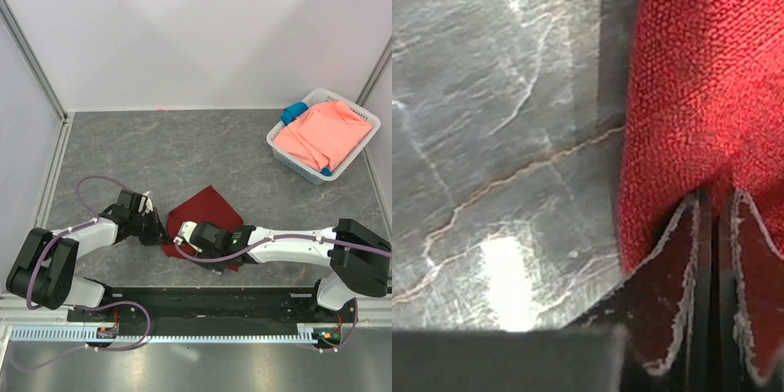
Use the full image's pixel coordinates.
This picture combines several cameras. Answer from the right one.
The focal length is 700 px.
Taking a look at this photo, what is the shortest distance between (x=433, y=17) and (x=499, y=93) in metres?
0.02

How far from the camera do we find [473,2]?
0.10 meters

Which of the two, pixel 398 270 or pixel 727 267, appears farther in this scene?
pixel 398 270

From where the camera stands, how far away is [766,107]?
14.0cm

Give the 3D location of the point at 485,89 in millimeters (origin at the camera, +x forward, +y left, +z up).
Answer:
(111, 16, 17)

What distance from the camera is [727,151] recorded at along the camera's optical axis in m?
0.14

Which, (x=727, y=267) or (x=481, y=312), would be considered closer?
(x=727, y=267)

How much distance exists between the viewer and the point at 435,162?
114 mm

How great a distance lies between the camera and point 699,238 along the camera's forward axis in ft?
0.37

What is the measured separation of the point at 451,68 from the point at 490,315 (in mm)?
54

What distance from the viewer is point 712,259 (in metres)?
0.11

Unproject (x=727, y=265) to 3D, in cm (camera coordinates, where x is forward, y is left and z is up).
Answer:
(10.1, -2.0, -1.0)

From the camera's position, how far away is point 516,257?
0.14 metres

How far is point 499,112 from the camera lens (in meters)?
0.12

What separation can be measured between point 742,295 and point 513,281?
6.0 centimetres

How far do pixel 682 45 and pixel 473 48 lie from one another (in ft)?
0.12

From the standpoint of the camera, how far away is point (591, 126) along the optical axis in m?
0.13

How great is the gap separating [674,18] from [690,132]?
22 millimetres

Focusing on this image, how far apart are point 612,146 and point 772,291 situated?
5.2 centimetres

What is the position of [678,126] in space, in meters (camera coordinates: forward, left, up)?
(0.126, -0.016, 0.013)

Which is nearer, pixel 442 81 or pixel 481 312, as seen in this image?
pixel 442 81
